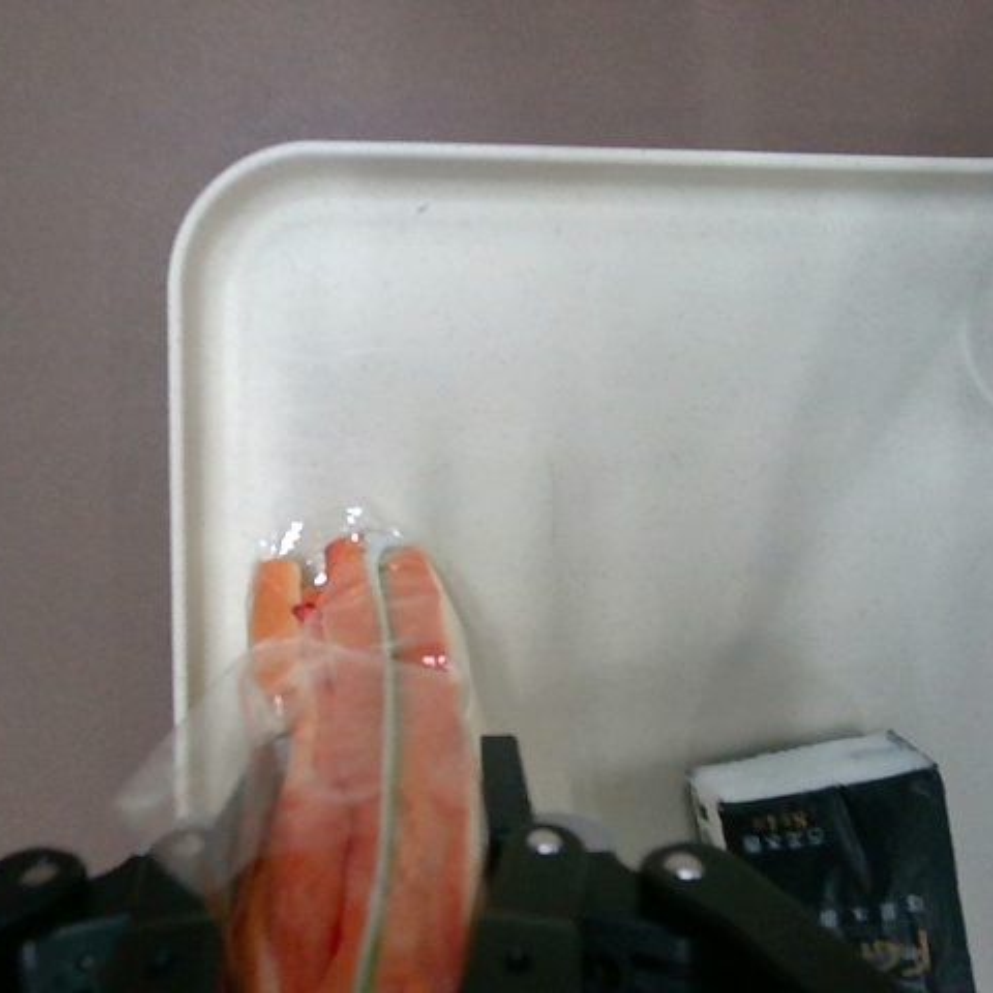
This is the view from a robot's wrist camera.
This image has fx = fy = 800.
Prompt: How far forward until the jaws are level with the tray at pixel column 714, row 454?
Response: Estimated 51 millimetres.

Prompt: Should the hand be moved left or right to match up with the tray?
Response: Right for the tray.

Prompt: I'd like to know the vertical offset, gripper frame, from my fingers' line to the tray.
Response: Moving 58 millimetres up aligns it.

